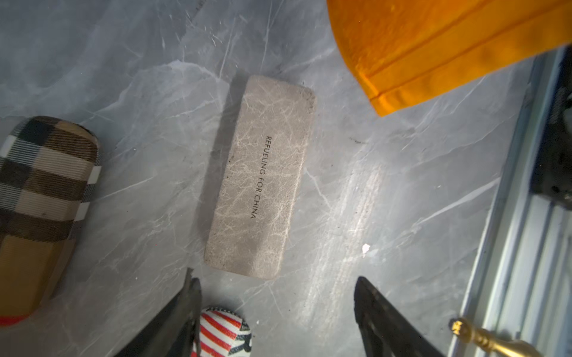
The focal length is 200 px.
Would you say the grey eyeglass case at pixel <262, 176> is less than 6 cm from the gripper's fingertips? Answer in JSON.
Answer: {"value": false}
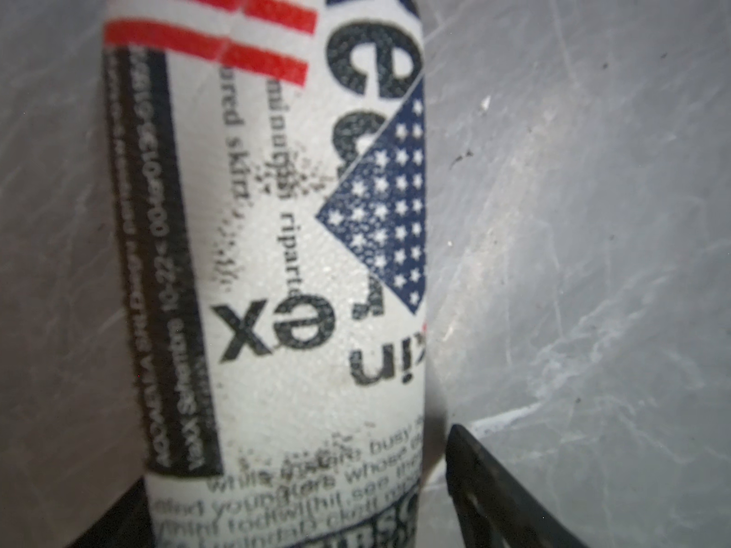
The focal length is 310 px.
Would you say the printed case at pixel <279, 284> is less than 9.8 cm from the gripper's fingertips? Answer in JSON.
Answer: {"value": true}
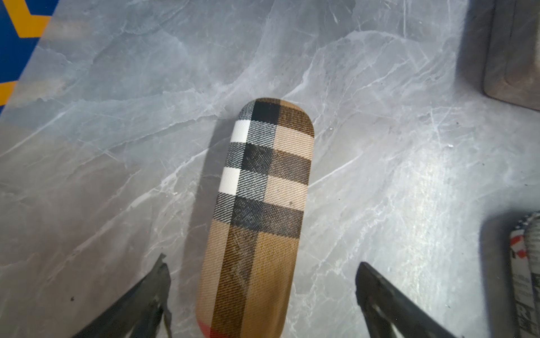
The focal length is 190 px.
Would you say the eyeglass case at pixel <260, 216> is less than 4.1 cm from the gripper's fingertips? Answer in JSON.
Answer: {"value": true}
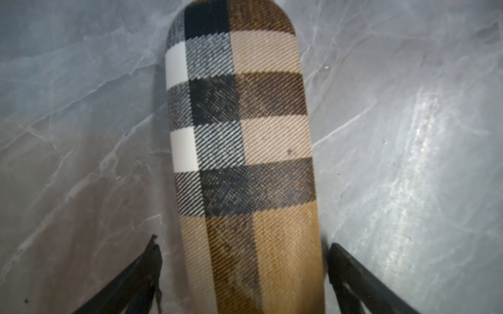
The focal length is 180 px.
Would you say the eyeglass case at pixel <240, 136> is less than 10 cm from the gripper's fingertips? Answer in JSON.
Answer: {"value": true}
